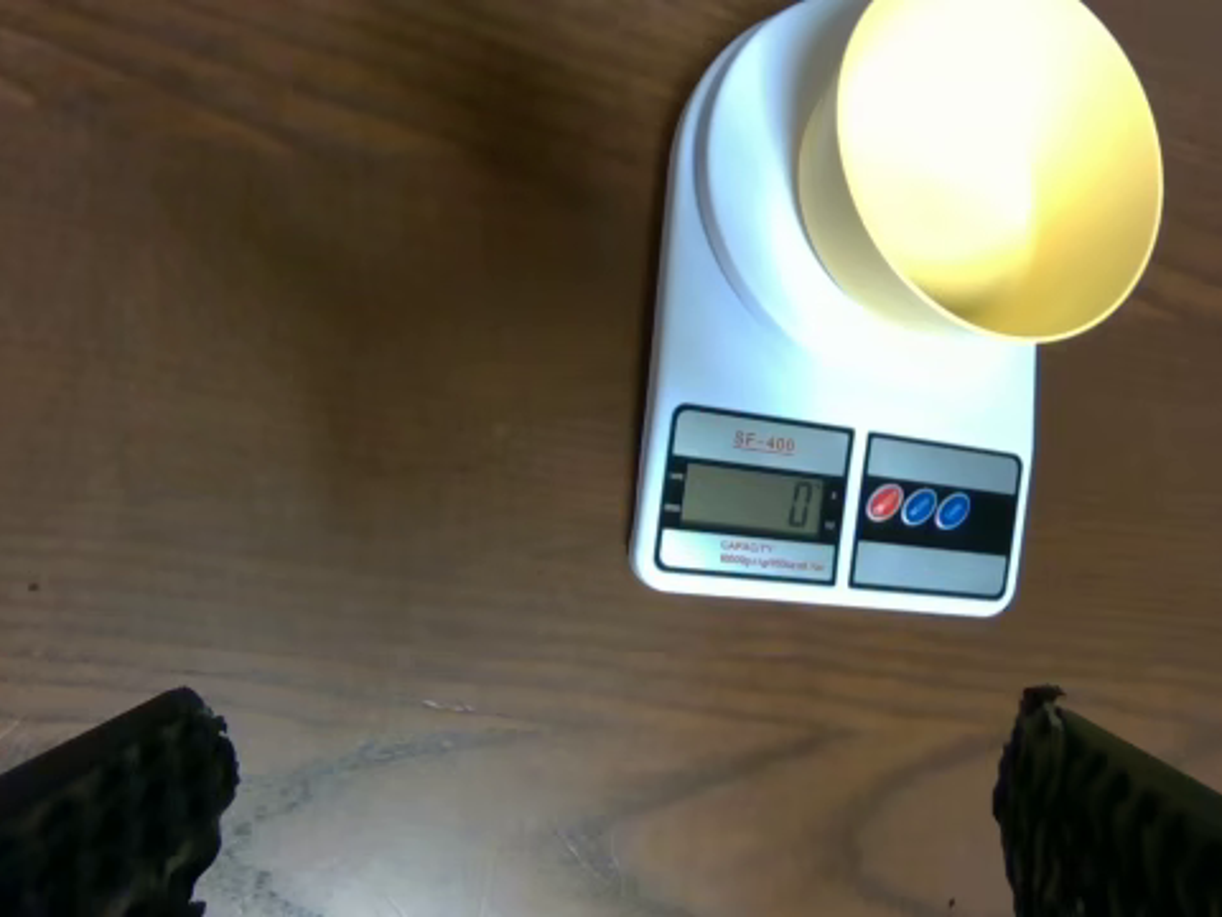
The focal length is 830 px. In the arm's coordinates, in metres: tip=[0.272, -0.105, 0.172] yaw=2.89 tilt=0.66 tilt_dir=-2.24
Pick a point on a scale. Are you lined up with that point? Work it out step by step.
Scale: at (836, 441)
Going straight down, the gripper lands at: (449, 635)
Gap right in the image ≈ 0.127 m
Gap up in the image ≈ 0.067 m
Image right, in the arm's axes = (cos(yaw), sin(yaw)) = (cos(2.89), sin(2.89)) = (-0.969, 0.249)
Image up, in the arm's axes = (-sin(yaw), cos(yaw)) = (-0.249, -0.969)
Move = gap right × image right + gap up × image up = 0.127 × (-0.969, 0.249) + 0.067 × (-0.249, -0.969) = (-0.140, -0.033) m
Target = tip + move = (0.272, -0.105) + (-0.140, -0.033) = (0.132, -0.138) m
Distance to move = √((-0.140)² + (-0.033)²) = 0.144 m
Lined up (within 0.02 m)? 0.144 ≥ 0.02, so no
